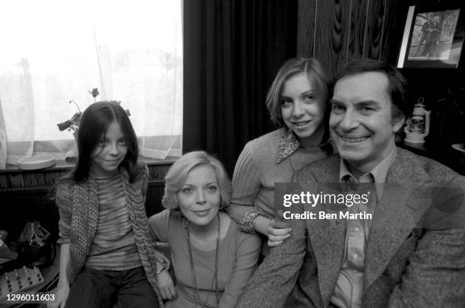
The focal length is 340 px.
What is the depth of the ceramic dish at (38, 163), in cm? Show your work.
Edge pixels: (17, 164), (55, 160)
Real span ≈ 24.1 cm
Span in pixels = √((55 - 17)² + (164 - 160)²) = 38 px
Distance from the camera = focal length · real span / span in pixels = 340 · 24.1 / 38 = 215.6 cm
